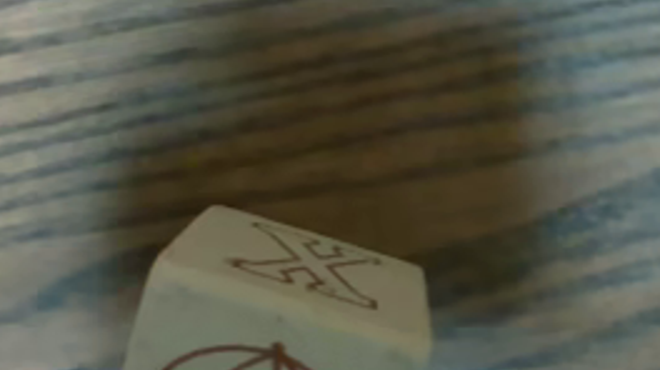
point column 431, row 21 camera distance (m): 0.107
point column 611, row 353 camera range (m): 0.112
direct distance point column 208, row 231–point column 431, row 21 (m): 0.040
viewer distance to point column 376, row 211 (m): 0.112
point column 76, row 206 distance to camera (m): 0.115
